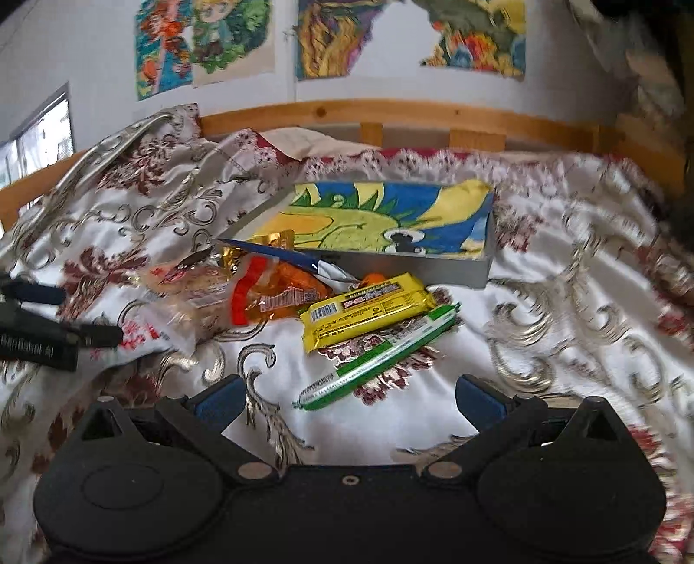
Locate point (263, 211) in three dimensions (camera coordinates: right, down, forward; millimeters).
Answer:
(-147, -148, 518)

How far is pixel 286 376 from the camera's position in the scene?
239mm

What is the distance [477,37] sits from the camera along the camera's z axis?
49.2 centimetres

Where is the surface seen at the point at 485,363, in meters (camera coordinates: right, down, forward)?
(0.100, 0.048, 0.225)

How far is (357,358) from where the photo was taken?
243mm

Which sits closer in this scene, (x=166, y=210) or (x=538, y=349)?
(x=538, y=349)

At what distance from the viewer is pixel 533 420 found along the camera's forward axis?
0.071 m

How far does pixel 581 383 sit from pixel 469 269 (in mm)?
157

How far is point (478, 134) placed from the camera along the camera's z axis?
0.567 metres

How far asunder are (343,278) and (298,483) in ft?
0.818

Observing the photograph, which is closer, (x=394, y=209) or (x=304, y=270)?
(x=304, y=270)

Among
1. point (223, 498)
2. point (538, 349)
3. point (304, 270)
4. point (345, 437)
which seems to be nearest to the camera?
point (223, 498)

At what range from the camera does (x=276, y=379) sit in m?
0.235

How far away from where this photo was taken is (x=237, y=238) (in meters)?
0.462

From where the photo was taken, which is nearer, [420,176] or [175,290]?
[175,290]

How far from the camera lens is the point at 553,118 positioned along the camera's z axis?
1.776 feet

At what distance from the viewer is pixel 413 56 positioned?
0.557 m

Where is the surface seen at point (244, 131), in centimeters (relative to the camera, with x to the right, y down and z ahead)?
(-21.2, -33.4, 56.1)

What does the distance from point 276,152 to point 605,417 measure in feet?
2.041

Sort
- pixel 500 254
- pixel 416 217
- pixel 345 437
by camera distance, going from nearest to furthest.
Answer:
pixel 345 437
pixel 500 254
pixel 416 217

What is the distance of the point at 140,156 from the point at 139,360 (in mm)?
496

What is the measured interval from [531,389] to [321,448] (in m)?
0.150

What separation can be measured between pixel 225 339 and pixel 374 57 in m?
0.675
